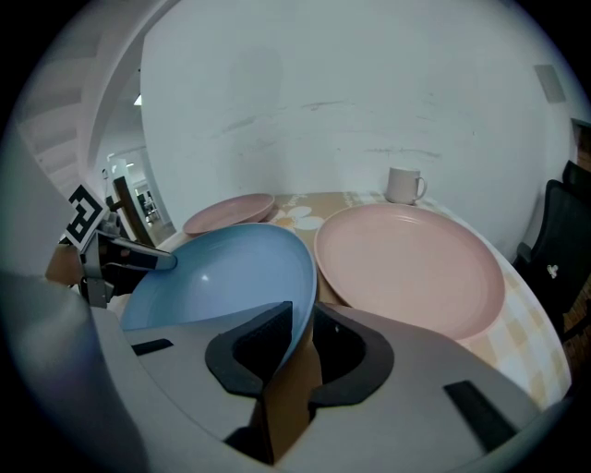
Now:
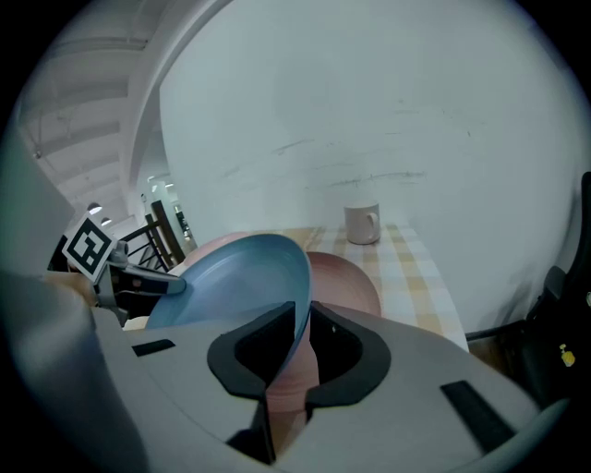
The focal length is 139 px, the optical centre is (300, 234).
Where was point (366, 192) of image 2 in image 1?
[395, 162]
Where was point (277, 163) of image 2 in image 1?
[308, 118]
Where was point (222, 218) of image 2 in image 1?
[215, 183]
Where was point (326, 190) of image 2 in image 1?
[359, 155]
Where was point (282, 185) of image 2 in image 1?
[310, 143]
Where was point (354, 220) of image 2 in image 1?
[403, 181]
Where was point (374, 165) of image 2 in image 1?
[405, 140]
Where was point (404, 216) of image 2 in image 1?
[422, 188]
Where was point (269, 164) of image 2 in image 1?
[297, 119]
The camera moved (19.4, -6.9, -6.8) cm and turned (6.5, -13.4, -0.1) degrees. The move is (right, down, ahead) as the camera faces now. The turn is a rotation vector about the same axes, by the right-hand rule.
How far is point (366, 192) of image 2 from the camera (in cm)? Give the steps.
In image 1: (395, 162)
Lens distortion: too large to triangulate
Depth ≈ 37.9 cm
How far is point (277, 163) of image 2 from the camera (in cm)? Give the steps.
In image 1: (308, 118)
Lens distortion: too large to triangulate
Depth ≈ 45.2 cm
